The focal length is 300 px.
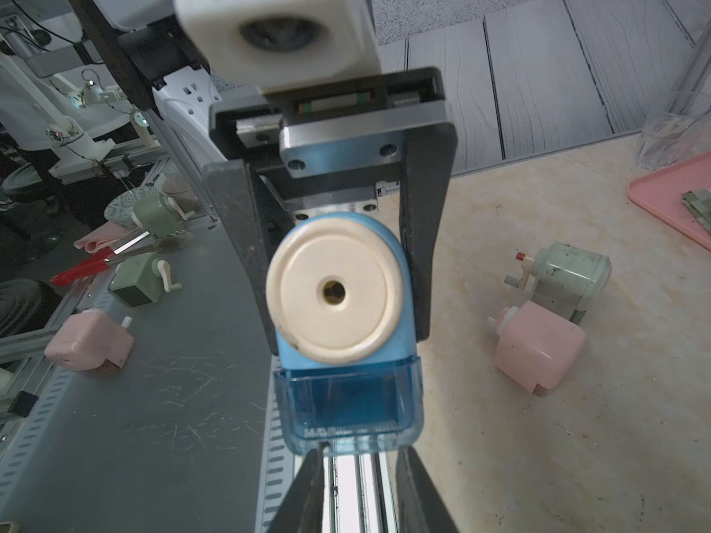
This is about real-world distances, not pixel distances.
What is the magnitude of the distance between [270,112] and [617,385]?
1.334 ft

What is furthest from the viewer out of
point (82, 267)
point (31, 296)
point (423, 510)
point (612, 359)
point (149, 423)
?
point (31, 296)

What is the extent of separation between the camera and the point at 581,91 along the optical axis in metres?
0.584

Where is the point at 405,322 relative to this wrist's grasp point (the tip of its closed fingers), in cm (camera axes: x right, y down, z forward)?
(1.6, -3.6, 1.9)

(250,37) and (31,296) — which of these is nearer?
(250,37)

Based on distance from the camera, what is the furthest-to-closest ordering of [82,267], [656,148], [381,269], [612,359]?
[82,267], [656,148], [612,359], [381,269]

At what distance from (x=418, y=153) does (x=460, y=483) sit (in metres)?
0.306

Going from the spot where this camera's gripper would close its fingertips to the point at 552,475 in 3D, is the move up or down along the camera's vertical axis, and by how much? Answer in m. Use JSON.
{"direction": "down", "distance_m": 0.132}

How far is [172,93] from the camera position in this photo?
33.3 centimetres

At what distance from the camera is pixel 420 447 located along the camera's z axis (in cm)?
30.9

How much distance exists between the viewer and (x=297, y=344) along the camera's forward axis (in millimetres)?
109

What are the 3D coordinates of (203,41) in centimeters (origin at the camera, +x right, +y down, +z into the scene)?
(-3.2, -4.4, 6.7)

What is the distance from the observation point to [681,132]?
0.466 m

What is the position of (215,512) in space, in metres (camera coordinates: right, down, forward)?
(-0.151, 0.247, 0.312)

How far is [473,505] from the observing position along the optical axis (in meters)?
0.270

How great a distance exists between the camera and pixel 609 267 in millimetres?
311

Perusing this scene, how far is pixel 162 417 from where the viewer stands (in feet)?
1.297

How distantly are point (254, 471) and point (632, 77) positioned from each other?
88.1 cm

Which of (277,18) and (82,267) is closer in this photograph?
(277,18)

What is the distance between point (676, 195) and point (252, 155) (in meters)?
0.624

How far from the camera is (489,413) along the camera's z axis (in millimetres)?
315

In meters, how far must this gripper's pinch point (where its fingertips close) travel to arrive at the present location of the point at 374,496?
0.255

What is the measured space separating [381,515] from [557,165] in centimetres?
59.9

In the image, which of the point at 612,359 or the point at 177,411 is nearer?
the point at 612,359

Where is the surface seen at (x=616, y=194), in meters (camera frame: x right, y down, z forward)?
(0.424, -0.108, 0.477)

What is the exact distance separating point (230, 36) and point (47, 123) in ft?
3.972

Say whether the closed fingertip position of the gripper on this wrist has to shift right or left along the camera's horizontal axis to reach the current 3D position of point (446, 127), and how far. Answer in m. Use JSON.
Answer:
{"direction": "right", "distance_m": 0.028}
